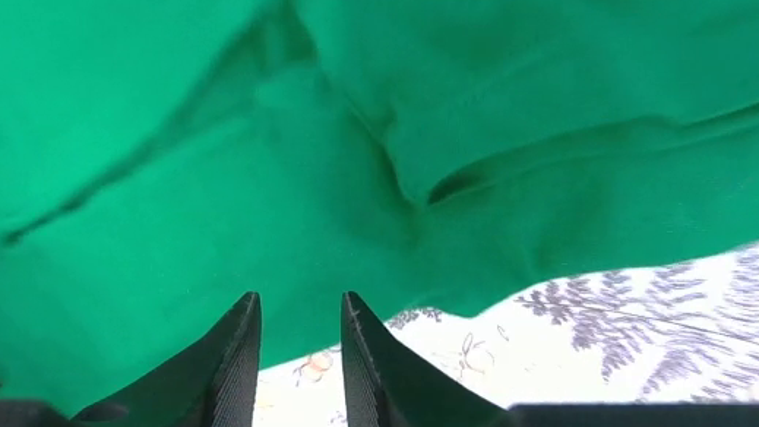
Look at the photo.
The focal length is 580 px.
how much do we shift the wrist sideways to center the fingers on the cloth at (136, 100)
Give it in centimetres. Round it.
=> Left: 6 centimetres
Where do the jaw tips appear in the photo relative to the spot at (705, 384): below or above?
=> Above
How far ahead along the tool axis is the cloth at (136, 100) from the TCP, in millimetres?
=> 84 millimetres
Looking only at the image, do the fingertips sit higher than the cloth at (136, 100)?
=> No
